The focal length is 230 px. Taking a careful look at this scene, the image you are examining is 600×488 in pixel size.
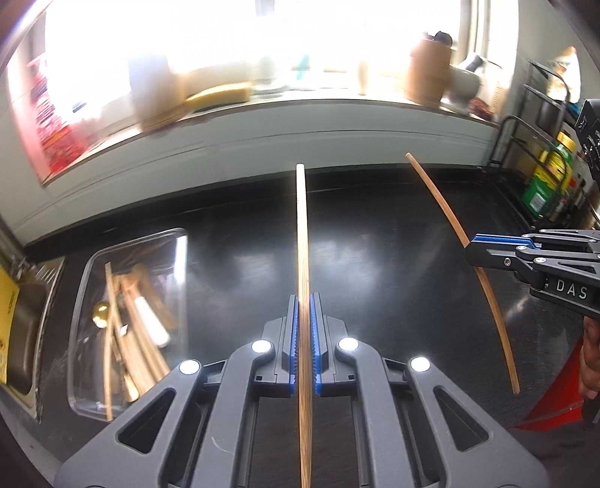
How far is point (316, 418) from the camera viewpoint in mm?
188

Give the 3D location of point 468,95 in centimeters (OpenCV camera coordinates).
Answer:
(35.4, -31.2, 31.1)

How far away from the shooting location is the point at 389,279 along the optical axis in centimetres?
30.1

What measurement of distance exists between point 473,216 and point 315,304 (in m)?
0.463

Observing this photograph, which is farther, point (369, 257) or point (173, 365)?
point (369, 257)

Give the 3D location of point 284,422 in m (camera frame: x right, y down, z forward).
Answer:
(-0.017, 0.186, 0.185)

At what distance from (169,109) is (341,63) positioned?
12.00 inches

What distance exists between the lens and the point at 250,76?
1.000 feet

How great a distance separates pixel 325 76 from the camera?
348 millimetres

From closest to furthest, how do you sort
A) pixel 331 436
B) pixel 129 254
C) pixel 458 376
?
pixel 331 436 < pixel 458 376 < pixel 129 254

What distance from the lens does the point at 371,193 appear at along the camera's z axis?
1.393ft

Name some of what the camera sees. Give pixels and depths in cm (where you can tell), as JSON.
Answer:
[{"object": "gold spoon", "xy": [100, 314]}, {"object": "black countertop", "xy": [375, 263], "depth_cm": 31.9}, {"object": "pale chopstick", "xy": [302, 233], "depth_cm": 14.9}, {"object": "clear plastic tray", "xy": [81, 300]}, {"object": "black wire rack", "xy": [544, 158]}]

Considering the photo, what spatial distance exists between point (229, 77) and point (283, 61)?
96mm

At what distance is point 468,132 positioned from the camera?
0.381 m

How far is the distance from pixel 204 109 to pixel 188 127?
0.042 metres

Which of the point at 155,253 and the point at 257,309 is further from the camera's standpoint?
the point at 155,253

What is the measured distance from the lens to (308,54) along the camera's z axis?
28.5 centimetres

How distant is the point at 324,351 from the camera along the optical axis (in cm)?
7.4
